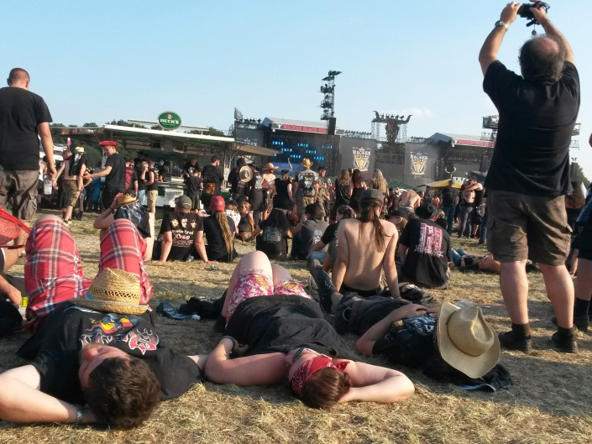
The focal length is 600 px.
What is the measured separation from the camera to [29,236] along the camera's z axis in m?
3.73

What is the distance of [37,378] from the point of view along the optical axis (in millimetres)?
2588

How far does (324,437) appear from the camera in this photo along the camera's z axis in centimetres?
253

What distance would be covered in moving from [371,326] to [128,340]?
6.35 ft

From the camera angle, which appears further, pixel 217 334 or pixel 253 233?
pixel 253 233

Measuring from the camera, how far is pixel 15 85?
597 cm

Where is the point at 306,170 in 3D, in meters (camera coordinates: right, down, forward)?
(0.22, -1.12, 13.18)

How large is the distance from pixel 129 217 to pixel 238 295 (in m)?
2.57

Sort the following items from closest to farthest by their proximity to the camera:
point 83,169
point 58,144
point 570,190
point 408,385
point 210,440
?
point 210,440 < point 408,385 < point 570,190 < point 83,169 < point 58,144

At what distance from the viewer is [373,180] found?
10646 millimetres

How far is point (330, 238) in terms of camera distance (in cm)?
723

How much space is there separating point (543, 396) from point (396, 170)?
48812 millimetres

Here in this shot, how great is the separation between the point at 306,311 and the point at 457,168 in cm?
4988

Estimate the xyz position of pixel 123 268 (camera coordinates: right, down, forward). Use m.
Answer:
(-1.08, 0.29, 3.79)

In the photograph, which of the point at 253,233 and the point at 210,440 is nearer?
the point at 210,440

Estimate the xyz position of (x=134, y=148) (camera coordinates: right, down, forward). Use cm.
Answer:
(-587, -269, 2201)

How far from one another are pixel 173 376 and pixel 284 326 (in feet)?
2.32

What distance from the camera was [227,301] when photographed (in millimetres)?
4060

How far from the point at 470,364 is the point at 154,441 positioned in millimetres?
1701

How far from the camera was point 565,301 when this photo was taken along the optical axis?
3981 mm

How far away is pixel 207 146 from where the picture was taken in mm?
22163

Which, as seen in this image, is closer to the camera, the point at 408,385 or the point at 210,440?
the point at 210,440

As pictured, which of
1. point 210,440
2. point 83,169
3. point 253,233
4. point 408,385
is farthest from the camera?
point 83,169
